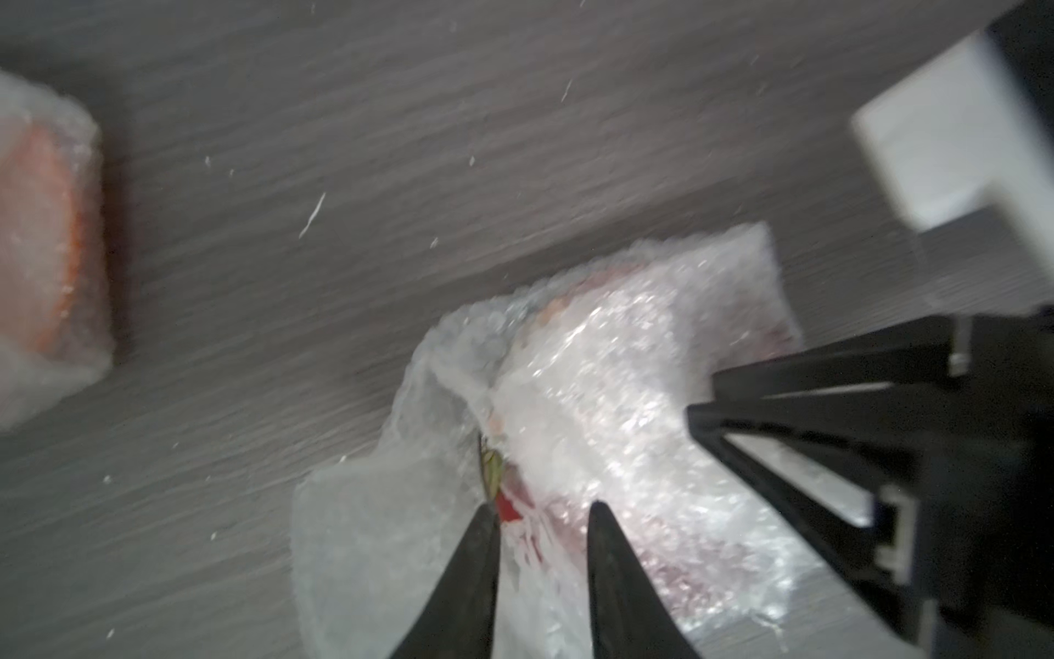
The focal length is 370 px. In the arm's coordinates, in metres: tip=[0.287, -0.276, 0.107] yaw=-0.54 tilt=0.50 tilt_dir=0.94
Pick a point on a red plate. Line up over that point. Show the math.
Red plate: at (508, 508)
Going straight down, the gripper lands at: (524, 456)
Error right in the picture ~ -0.007 m
Error up in the picture ~ -0.022 m
Picture right, in the arm's axes = (cos(yaw), sin(yaw)) = (cos(-0.54), sin(-0.54)) = (0.858, -0.514)
Picture up, in the arm's axes = (-sin(yaw), cos(yaw)) = (0.514, 0.858)
Move = error right * picture right + error up * picture up = -0.007 * (0.858, -0.514) + (-0.022) * (0.514, 0.858) = (-0.017, -0.015) m
Target = tip + move = (0.287, -0.276) + (-0.017, -0.015) = (0.270, -0.291) m
Length of the move = sqrt((-0.017)**2 + (-0.015)**2) = 0.023 m
Lined up to begin with (within 0.02 m)? 0.023 >= 0.02, so no
